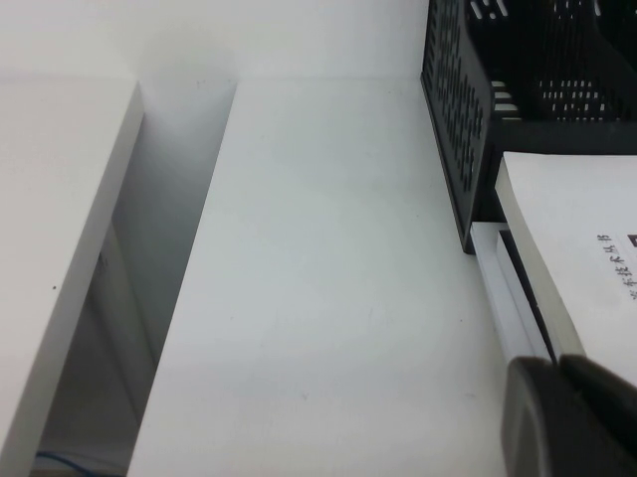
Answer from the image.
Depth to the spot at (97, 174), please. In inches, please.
about 19.3 inches
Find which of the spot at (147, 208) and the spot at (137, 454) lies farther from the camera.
the spot at (147, 208)
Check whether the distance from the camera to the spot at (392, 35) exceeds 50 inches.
no
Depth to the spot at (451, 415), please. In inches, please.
about 11.7 inches
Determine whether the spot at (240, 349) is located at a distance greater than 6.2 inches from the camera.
yes
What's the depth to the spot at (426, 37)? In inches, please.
about 22.2 inches
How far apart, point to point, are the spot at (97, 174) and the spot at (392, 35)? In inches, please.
about 11.8 inches
